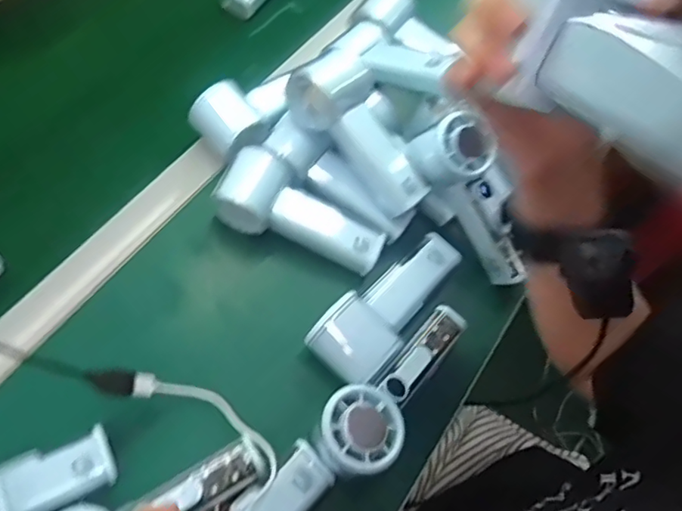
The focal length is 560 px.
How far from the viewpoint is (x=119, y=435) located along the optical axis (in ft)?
1.337

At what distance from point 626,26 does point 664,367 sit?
260 millimetres

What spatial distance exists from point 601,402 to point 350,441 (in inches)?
7.15

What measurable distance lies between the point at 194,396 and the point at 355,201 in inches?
8.54

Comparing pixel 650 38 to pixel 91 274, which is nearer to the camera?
pixel 650 38

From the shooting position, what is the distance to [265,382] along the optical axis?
47.3 cm

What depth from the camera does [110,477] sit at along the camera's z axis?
1.260 feet

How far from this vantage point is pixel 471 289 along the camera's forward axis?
527 mm

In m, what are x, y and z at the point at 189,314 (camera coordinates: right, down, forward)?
(-0.133, 0.051, 0.478)

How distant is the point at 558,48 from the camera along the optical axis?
0.240 meters

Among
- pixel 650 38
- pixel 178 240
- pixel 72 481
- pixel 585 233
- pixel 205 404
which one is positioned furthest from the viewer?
pixel 178 240

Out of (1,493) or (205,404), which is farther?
(205,404)

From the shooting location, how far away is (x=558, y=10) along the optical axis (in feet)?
0.773

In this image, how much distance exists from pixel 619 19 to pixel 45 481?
1.377 ft

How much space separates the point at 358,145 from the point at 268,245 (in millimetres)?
119

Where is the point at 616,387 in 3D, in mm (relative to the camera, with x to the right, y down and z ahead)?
(189, 90, 412)

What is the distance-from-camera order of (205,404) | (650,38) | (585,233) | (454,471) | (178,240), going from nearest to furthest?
(650,38) < (585,233) < (205,404) < (178,240) < (454,471)

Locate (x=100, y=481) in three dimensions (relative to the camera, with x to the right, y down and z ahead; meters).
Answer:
(-0.165, 0.154, 0.379)

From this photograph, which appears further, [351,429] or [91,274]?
[91,274]

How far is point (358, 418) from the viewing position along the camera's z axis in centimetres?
39.8

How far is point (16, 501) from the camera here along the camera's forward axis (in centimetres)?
36.0

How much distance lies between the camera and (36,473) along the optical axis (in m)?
0.374

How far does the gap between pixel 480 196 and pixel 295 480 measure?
270mm
